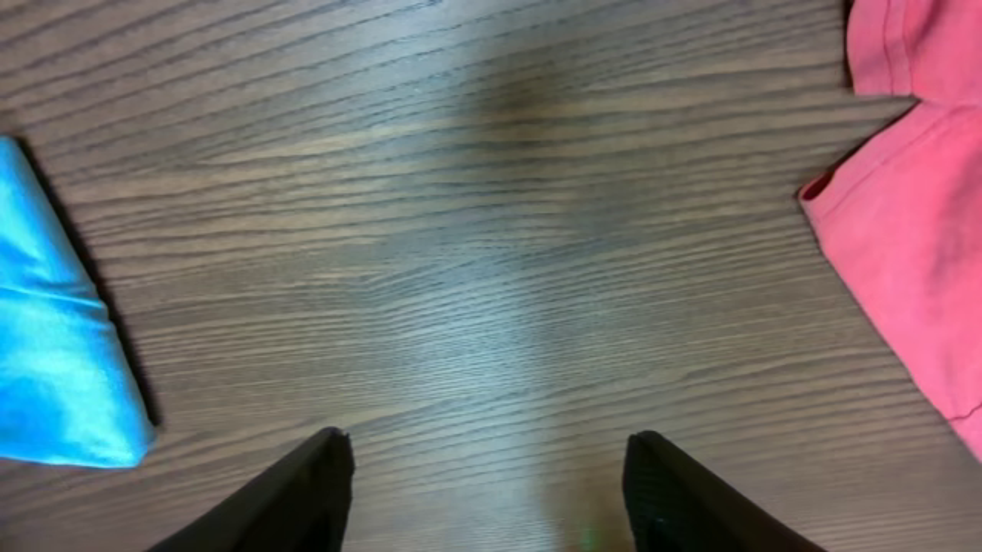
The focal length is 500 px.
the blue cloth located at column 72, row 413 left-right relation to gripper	Left.
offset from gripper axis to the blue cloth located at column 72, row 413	Left by 23.0cm and down by 11.2cm.
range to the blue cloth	27.3cm.
